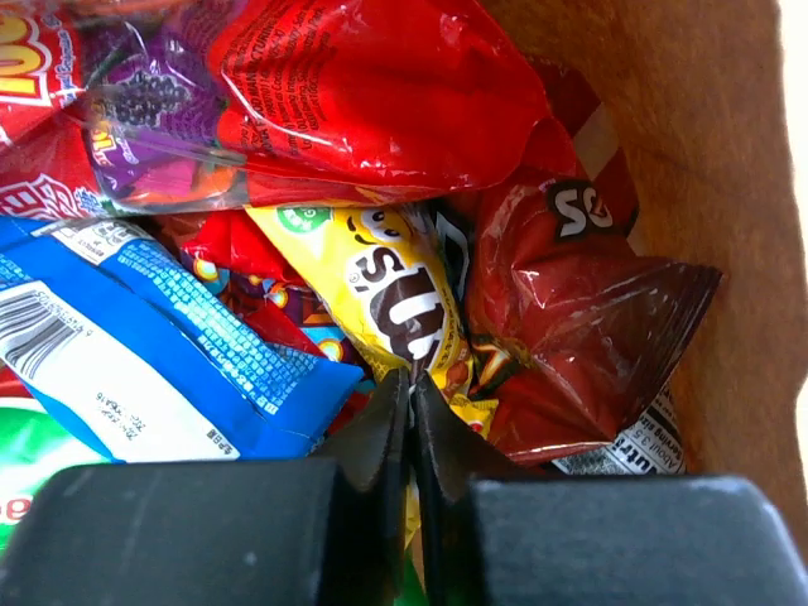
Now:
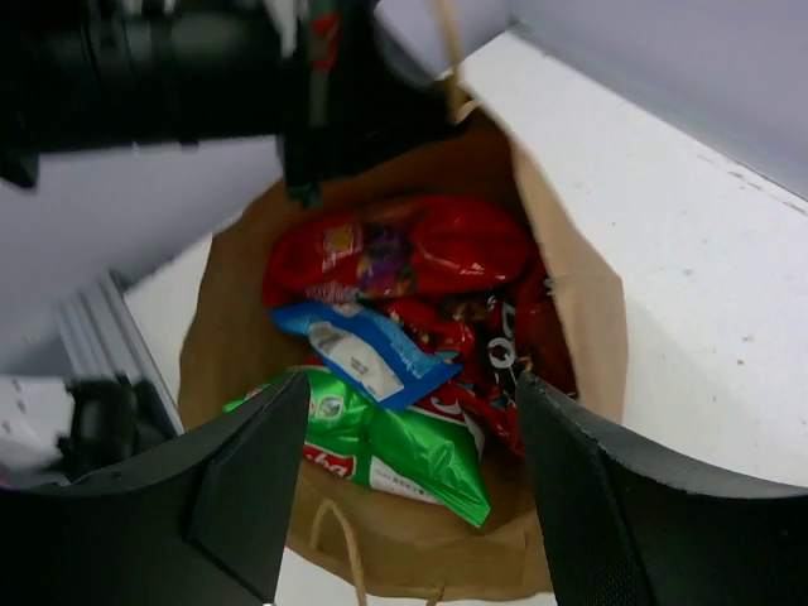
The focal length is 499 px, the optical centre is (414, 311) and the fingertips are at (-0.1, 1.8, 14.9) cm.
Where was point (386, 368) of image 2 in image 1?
[191, 416]
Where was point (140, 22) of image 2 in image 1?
out of view
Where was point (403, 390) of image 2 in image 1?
[234, 461]
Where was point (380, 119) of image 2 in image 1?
out of view
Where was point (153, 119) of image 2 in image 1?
out of view
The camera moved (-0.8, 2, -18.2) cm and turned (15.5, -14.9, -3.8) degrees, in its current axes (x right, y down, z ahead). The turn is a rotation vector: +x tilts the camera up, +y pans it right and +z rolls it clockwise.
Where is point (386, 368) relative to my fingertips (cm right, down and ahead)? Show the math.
Same point in image 1: (191, 416)
Lens distortion: small
Corrected for the turn = (191, 416) rotated by (-15.5, 14.9, 3.8) degrees = (310, 543)
Disparity in y = 543 - 368 = 175 px
Pixels from centre = 543 - 311 = 232 px
Depth = (focal length × move down - pixels from centre × move ahead) / disparity = (499 × 2 - 232 × (-18.2)) / 175 = (998 - (-4222.4)) / 175 = 5220.4 / 175 = 29.8 cm
Right of the camera = (x - centre x) × depth / focal length = (386 - 414) × 29.8 / 499 = -1.7 cm
Down from the camera = (y - centre y) × depth / focal length = (368 - 311) × 29.8 / 499 = 3.4 cm
From the fingertips = (right, down, depth) - fingertips = (-1.7, 3.4, 29.8) - (-0.1, 1.8, 14.9) = (-1.6, 1.6, 14.9) cm
If I closed now, would that point be between the fingertips? no
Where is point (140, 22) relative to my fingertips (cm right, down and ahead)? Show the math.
Same point in image 1: out of view, so can't triangulate
Estimated depth ≈ 16.7 cm
Right of the camera ≈ -9.3 cm
Down from the camera ≈ -9.8 cm
From the fingertips = (right, down, depth) - fingertips = (-9.3, -9.8, 16.7) - (-0.1, 1.8, 14.9) = (-9.2, -11.6, 1.8) cm
If I closed now, would that point be between the fingertips? no
